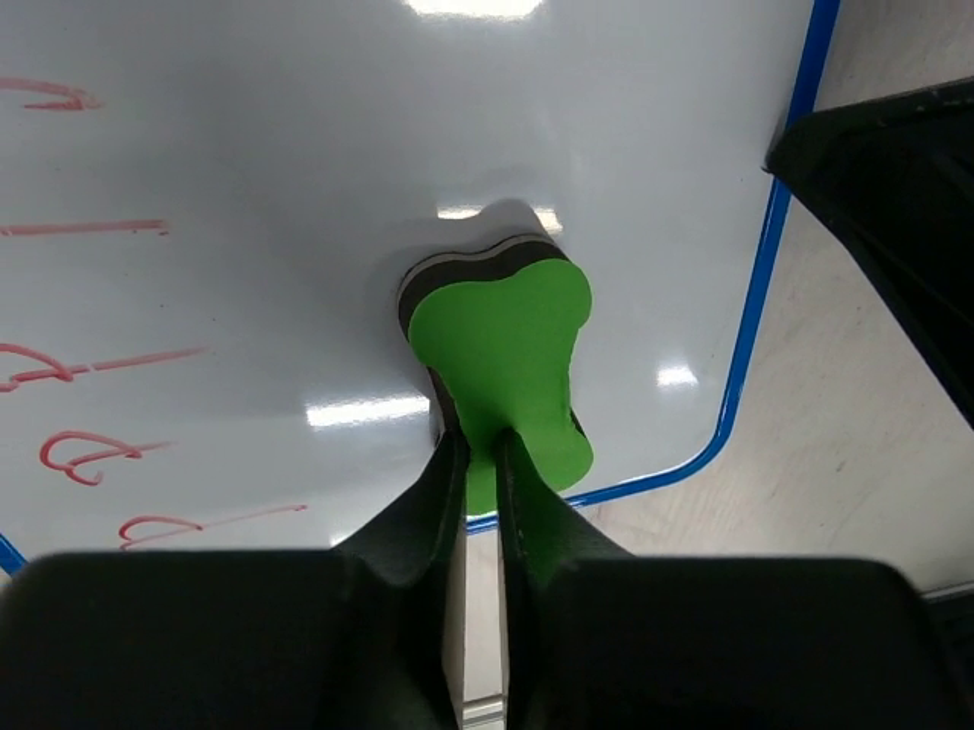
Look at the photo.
[request] The whiteboard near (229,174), left or right of the fingertips, and how much? Report lengths in centimetres. Format: JSON Count right as positive.
[reply] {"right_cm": -4.9}
[request] How far past the fingertips, in the pointing direction, is the green eraser? Report lengths in centimetres. Format: JSON
[reply] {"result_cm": 1.2}
[request] distance left right from fingers to the green eraser? Report lengths in centimetres. Format: JSON Positive means right.
[reply] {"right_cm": 0.2}
[request] How far forward, along the gripper's axis, is the whiteboard from the tips of the jaws? Report lengths in centimetres. Format: JSON
[reply] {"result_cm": 2.2}
